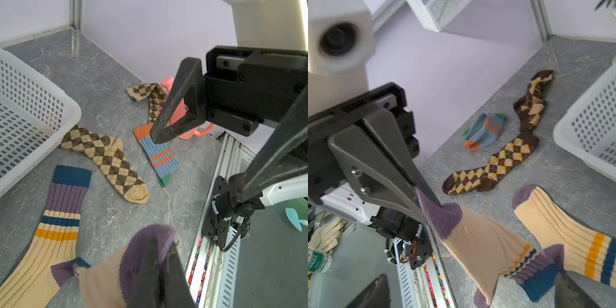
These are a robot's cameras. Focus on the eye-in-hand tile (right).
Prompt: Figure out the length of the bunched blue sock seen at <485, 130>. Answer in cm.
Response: approx. 14 centimetres

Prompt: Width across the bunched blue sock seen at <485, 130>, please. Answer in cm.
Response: approx. 8 centimetres

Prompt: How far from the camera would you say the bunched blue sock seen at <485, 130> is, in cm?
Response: approx. 58 centimetres

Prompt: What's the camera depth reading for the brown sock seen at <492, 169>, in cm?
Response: approx. 54 centimetres

